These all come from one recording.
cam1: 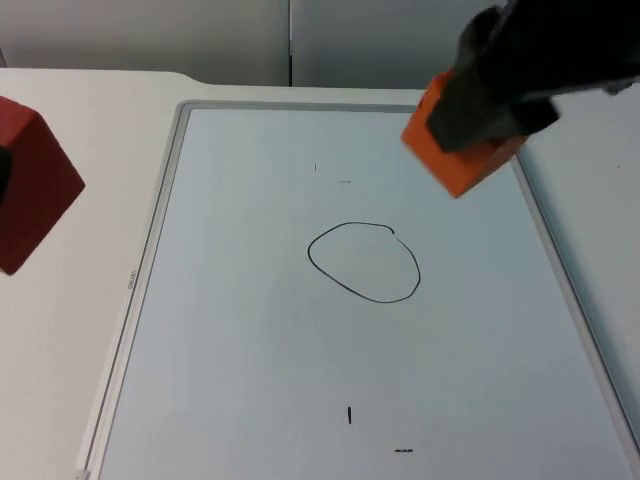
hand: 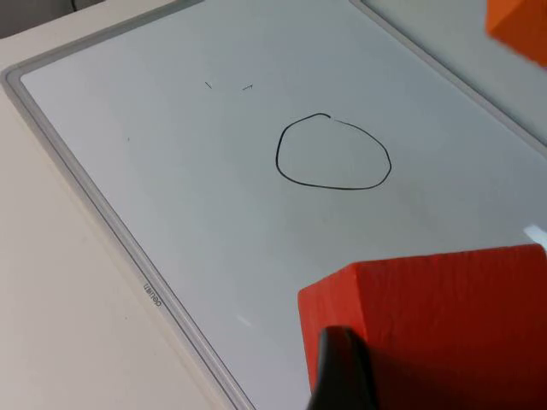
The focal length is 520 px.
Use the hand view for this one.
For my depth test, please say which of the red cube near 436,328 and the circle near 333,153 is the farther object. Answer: Farther: the circle
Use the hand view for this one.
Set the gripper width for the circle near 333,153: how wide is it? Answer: I'd say 0.106m.
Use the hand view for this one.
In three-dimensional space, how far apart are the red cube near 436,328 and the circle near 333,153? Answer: Straight line: 0.389m.
